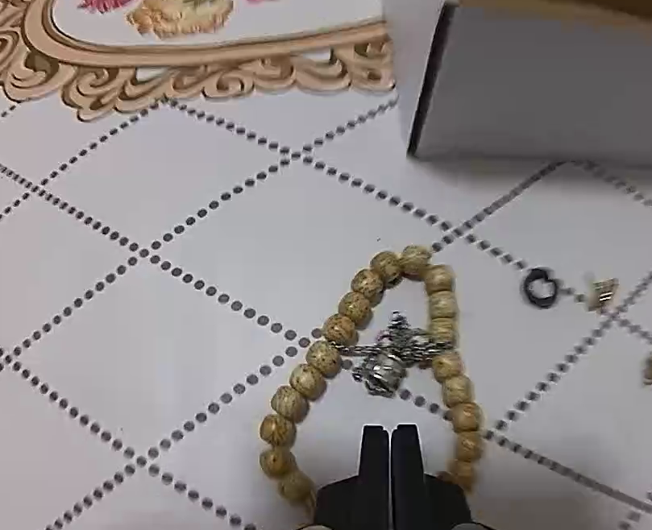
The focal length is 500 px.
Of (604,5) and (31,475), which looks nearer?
(31,475)

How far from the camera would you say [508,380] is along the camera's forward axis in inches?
5.64

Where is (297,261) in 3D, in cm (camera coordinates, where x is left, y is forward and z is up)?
(0.9, 15.9, 0.1)

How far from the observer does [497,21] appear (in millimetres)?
114

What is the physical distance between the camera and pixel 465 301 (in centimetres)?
15.4

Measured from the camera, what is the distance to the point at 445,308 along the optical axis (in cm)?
15.0

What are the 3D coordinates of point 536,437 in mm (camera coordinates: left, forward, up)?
(-64, 136, -53)

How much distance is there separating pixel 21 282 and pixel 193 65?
11.1 centimetres

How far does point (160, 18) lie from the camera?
209mm

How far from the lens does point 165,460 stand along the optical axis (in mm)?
134

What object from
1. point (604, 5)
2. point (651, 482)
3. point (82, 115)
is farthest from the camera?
point (604, 5)

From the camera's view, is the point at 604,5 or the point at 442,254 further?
the point at 604,5

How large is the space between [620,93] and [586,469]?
0.125m

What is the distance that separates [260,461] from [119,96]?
155 mm

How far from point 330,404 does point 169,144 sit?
112 millimetres

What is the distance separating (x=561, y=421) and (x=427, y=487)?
0.074 m

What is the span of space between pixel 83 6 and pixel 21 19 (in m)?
0.044

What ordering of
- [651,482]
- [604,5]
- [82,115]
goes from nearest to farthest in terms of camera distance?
[651,482]
[82,115]
[604,5]

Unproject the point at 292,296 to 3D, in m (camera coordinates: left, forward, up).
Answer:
(0.010, 0.154, -0.010)

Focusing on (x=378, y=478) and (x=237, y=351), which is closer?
(x=378, y=478)

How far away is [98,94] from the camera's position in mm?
190

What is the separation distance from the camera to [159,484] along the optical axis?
0.132 meters

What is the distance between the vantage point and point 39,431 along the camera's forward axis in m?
0.137
